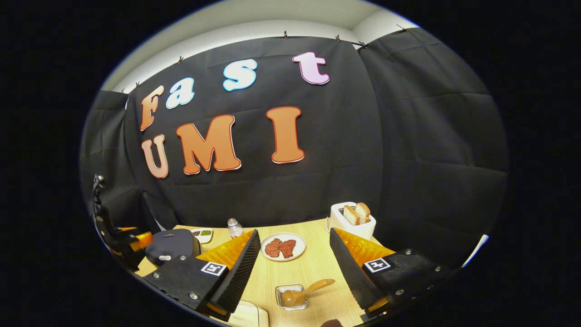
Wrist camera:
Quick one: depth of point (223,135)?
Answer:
631 mm
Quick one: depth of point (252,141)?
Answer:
664 mm
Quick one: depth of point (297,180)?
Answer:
734 mm
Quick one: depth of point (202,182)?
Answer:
674 mm
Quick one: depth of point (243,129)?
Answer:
643 mm
